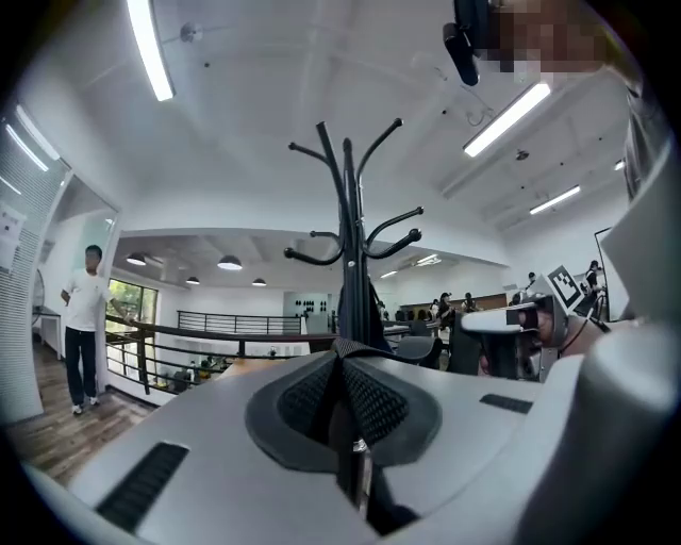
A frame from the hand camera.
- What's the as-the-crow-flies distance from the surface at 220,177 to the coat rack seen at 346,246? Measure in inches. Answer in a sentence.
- From the surface at 220,177 to the coat rack seen at 346,246 it is 95.1 in.
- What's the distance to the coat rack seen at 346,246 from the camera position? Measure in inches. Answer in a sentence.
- From the lens, the coat rack seen at 346,246 is about 12.0 in away.
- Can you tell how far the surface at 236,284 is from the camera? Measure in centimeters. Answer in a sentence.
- The surface at 236,284 appears at a camera distance of 540.3 cm.
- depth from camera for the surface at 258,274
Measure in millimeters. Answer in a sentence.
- In camera coordinates, the surface at 258,274 has a depth of 5569 mm.
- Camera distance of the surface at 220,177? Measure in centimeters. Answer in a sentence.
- The depth of the surface at 220,177 is 166.5 cm.
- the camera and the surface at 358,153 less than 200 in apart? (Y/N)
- Y
